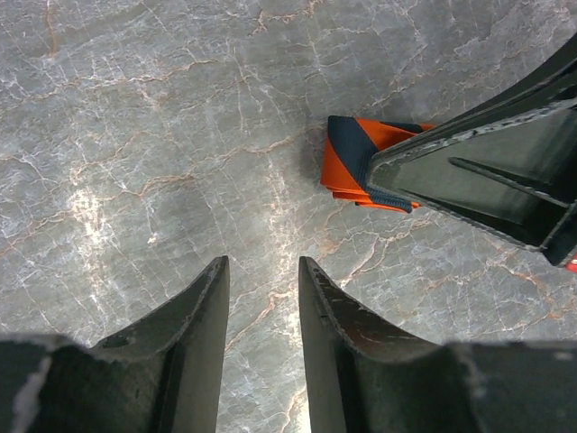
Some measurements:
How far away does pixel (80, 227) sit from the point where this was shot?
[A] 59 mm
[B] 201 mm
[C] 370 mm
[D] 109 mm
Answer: [B] 201 mm
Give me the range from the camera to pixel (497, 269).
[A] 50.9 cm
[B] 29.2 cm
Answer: [B] 29.2 cm
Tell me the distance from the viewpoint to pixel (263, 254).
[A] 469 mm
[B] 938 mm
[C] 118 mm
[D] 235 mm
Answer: [D] 235 mm
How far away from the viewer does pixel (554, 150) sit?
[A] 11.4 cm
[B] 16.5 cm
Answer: [B] 16.5 cm
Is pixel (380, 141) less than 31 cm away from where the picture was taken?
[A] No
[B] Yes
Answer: [B] Yes
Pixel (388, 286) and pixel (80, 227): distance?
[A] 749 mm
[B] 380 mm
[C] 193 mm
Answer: [C] 193 mm
